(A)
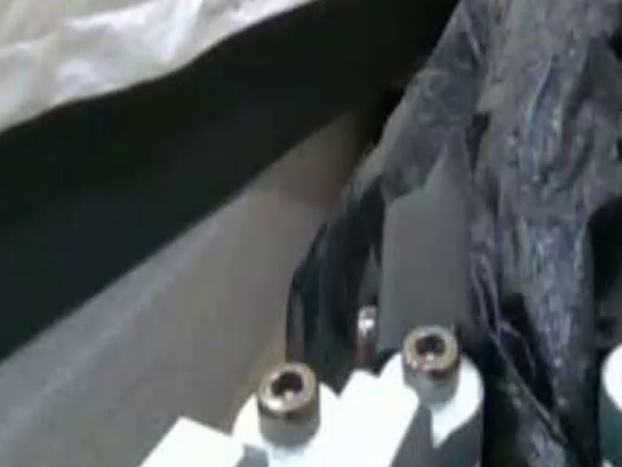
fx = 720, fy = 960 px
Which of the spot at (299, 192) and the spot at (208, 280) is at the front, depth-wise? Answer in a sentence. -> That's the spot at (208, 280).
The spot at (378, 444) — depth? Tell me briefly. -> Looks like 8.1 centimeters.
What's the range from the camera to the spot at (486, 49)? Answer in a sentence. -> It's roughly 13.2 centimeters from the lens.
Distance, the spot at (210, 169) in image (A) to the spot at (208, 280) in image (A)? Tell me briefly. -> About 6.8 centimeters.
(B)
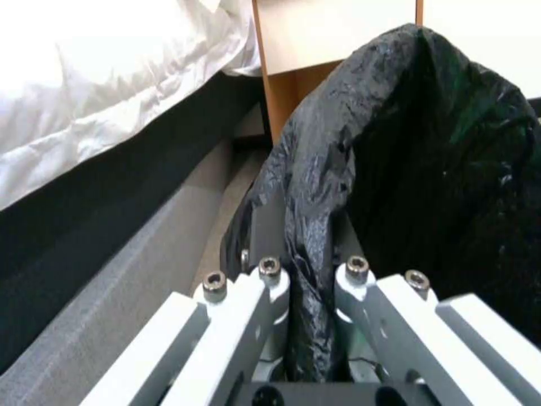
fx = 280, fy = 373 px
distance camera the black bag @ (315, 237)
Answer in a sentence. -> The camera is 10.2 centimeters from the black bag @ (315, 237).
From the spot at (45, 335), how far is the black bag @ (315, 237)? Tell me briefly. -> 35.3 centimeters or so.
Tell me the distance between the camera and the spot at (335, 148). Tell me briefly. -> 11.4 centimeters.
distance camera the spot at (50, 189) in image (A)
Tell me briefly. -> 45.0 centimeters from the camera.
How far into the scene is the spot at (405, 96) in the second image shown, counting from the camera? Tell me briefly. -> 15.3 centimeters or so.
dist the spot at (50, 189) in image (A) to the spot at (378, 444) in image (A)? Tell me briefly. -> approx 40.3 centimeters
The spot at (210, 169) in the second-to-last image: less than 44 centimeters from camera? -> no
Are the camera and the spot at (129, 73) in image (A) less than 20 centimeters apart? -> no
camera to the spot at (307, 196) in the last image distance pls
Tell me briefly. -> About 10.9 centimeters from the camera.
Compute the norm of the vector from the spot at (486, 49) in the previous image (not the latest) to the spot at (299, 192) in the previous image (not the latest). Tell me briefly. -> roughly 59.5 centimeters
